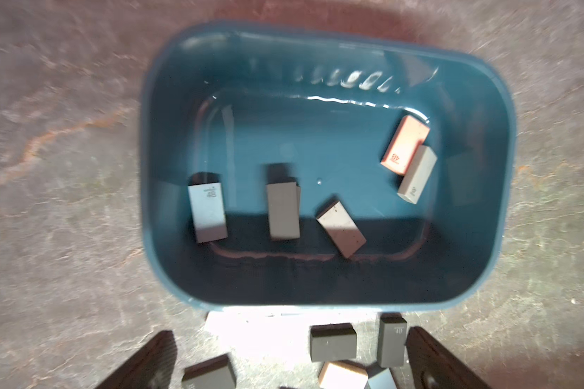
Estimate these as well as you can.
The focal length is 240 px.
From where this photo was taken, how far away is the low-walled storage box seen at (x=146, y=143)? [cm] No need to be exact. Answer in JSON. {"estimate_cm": 14}
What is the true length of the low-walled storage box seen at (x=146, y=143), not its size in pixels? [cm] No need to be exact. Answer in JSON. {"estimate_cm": 24}
